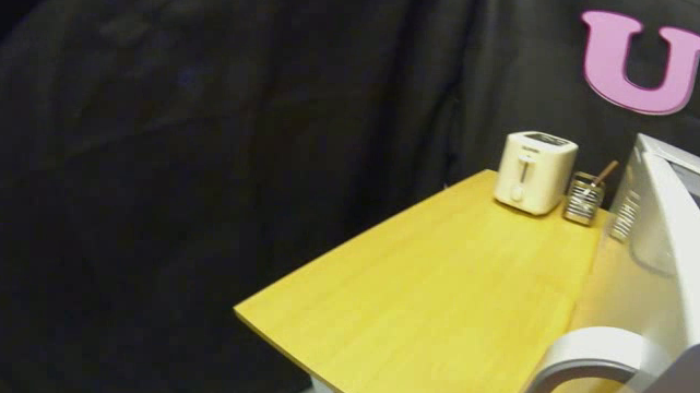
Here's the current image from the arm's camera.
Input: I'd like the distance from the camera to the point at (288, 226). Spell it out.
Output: Sixty-eight centimetres
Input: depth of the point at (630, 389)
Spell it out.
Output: Seven centimetres
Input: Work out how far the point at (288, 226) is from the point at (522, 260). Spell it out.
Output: Forty-four centimetres
